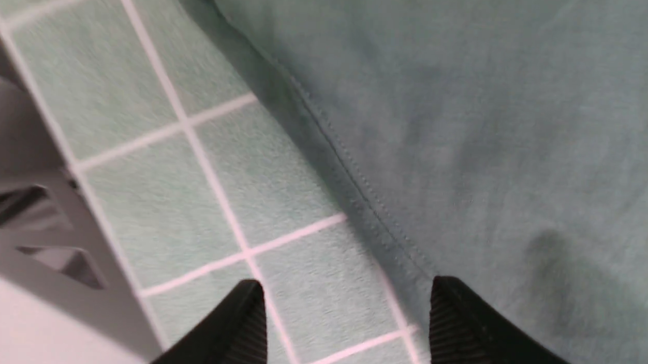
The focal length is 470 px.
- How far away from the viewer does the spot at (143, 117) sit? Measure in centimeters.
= 17.1
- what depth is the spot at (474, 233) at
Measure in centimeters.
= 17.6
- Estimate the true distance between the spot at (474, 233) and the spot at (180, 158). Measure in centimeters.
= 11.3
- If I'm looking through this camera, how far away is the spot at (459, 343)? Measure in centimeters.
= 9.5
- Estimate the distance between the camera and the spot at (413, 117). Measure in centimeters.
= 16.7
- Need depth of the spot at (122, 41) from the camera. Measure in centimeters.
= 16.4
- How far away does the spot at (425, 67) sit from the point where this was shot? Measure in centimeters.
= 16.3
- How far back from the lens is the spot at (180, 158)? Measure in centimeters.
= 17.5
